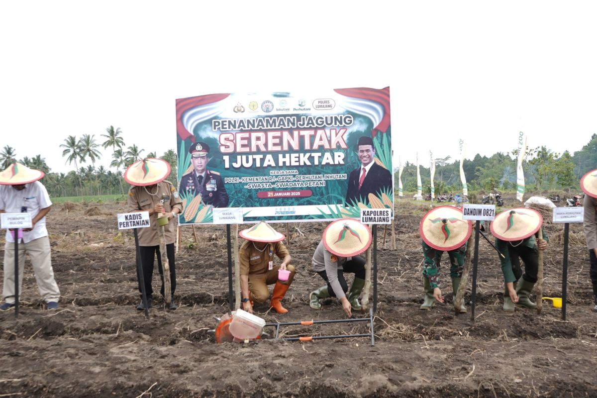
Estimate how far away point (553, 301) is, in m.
4.793
